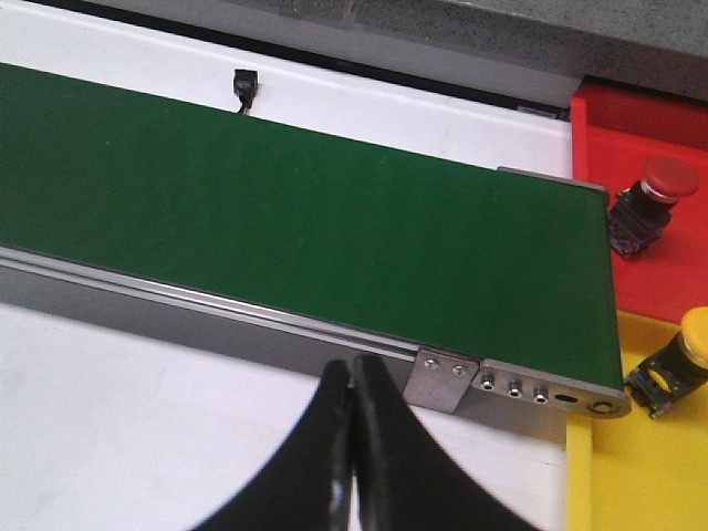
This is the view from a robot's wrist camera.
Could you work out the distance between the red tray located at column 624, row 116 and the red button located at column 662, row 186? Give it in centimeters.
Roughly 16 centimeters.
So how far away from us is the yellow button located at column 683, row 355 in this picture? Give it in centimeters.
31 centimeters, roughly.
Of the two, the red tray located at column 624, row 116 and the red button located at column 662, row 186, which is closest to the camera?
The red button is the nearer one.
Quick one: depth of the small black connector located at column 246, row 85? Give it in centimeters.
I'd say 50 centimeters.
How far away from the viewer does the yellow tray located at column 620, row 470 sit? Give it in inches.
It's 13 inches away.
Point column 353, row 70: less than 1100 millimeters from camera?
Yep
